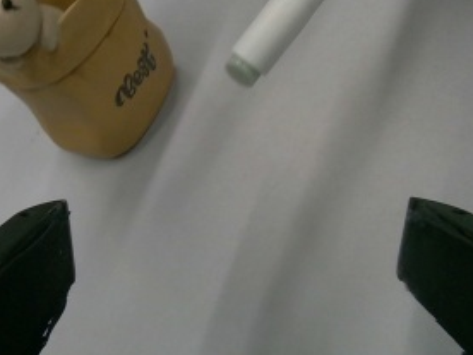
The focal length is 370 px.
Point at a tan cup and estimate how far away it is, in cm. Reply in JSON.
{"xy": [91, 86], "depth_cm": 16.6}
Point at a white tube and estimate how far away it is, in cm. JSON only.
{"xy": [283, 18], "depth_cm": 10.4}
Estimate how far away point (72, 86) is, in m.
0.161
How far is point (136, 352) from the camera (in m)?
0.161
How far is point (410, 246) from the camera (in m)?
0.086
